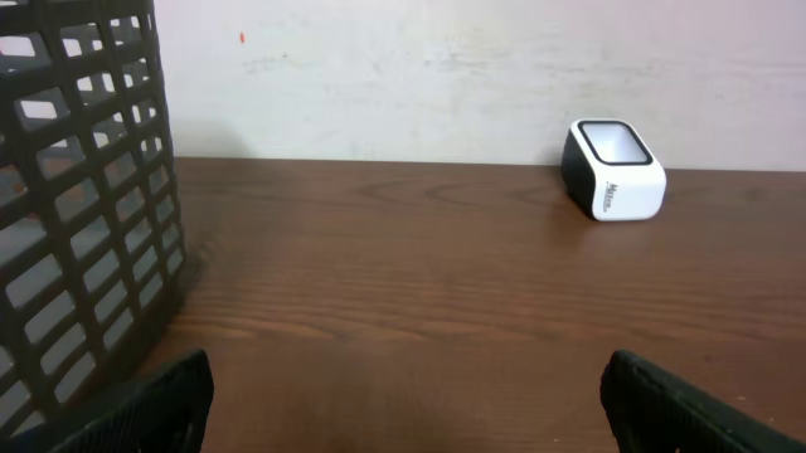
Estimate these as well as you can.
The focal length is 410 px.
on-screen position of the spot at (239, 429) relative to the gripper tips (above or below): below
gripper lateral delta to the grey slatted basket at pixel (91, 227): left: 16.9 cm
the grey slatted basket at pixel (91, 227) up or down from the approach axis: down
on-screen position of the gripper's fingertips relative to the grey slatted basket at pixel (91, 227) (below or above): below
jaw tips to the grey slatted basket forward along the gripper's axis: 12.4 cm
